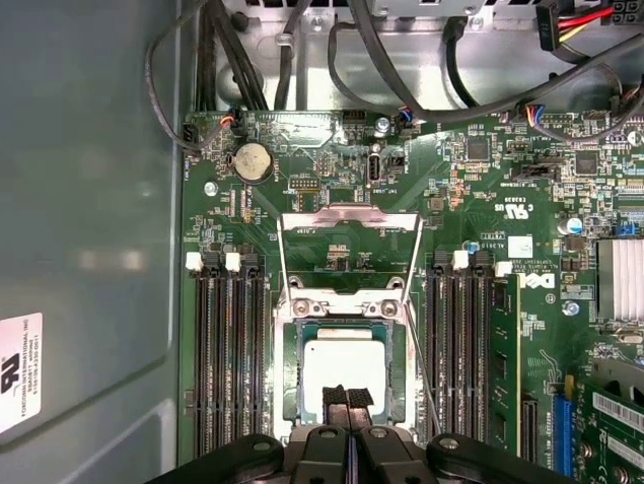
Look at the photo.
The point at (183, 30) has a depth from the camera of 22 cm.
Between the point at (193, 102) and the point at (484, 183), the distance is 17 cm.
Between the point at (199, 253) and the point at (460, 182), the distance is 14 cm.
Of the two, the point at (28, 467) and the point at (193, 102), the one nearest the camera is the point at (28, 467).
